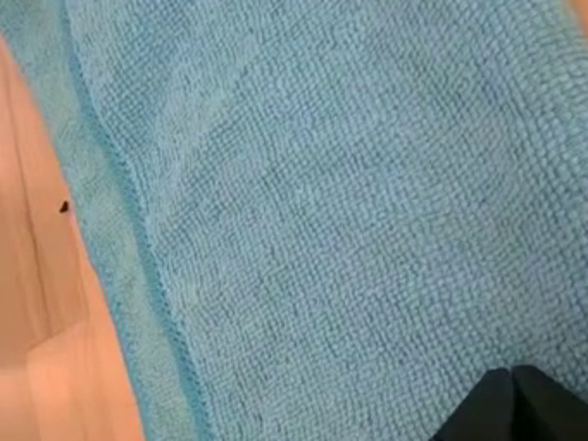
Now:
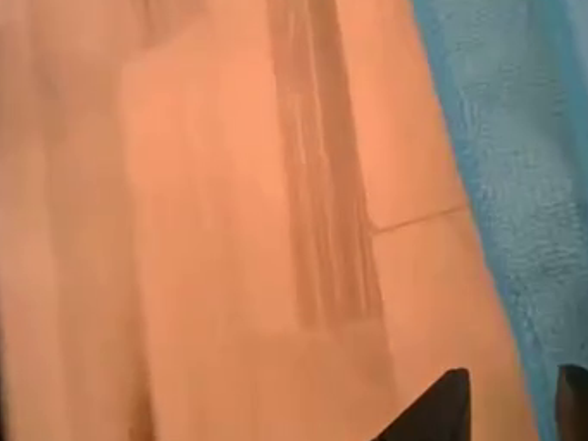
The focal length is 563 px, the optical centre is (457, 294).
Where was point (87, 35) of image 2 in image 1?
out of view
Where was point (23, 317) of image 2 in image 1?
out of view
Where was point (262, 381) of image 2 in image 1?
out of view
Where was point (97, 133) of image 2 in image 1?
out of view
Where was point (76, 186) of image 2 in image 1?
out of view
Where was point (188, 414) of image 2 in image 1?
out of view
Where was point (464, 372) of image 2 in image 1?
on the gripper
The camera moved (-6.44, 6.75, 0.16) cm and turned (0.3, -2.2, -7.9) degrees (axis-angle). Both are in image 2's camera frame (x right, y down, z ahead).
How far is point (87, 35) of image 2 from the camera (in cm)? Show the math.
In image 1: out of view, so can't triangulate
Depth ≈ 20.2 cm
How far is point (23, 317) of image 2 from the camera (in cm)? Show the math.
In image 1: out of view, so can't triangulate
Depth ≈ 22.2 cm
